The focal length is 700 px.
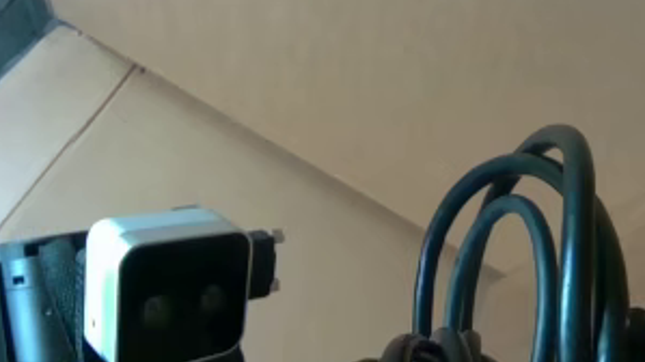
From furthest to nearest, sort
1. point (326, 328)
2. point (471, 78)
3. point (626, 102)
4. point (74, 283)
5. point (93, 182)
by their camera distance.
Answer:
point (93, 182), point (326, 328), point (471, 78), point (626, 102), point (74, 283)

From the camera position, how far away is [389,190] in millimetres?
990

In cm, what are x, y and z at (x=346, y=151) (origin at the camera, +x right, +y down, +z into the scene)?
(3.5, -3.9, 96.4)

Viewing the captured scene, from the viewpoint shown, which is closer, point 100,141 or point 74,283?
point 74,283

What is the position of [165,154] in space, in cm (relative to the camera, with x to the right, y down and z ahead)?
(-23.9, -4.1, 111.7)

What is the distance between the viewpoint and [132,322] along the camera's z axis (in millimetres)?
206

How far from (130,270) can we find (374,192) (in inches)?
32.68

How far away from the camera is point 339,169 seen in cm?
101.9

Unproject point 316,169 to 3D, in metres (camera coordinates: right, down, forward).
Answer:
(-0.007, -0.018, 1.105)

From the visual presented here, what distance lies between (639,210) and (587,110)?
5.43 inches

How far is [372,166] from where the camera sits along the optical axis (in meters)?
0.962

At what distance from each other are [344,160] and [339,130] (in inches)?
2.86

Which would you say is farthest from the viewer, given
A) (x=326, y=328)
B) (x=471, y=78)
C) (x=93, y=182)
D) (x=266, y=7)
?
(x=93, y=182)

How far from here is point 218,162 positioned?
1.110 meters

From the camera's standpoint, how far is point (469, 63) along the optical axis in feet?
2.259

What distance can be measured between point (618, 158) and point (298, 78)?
1.274 feet

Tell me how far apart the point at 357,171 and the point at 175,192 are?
0.955 feet

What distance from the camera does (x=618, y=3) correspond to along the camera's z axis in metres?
0.543

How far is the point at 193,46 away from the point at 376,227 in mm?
381

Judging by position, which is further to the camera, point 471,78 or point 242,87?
point 242,87

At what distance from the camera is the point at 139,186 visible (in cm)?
110.0

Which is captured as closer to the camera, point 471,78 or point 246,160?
point 471,78

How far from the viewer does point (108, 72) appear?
1167 mm
